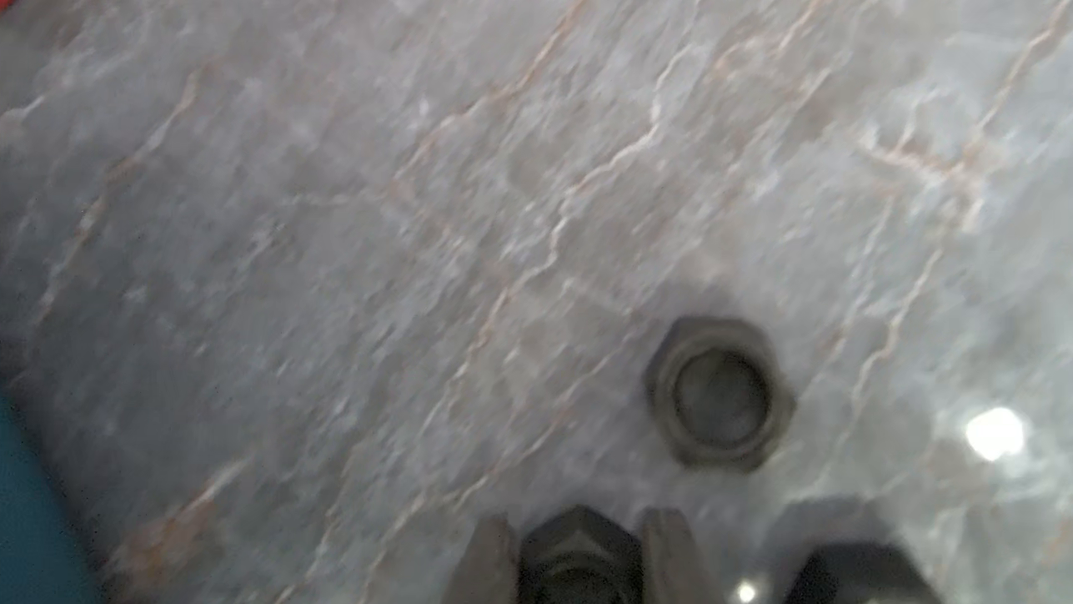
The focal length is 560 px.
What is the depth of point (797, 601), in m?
0.096
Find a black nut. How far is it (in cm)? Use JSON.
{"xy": [714, 381], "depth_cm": 9.8}
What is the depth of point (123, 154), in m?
0.110
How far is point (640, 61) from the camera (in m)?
0.100
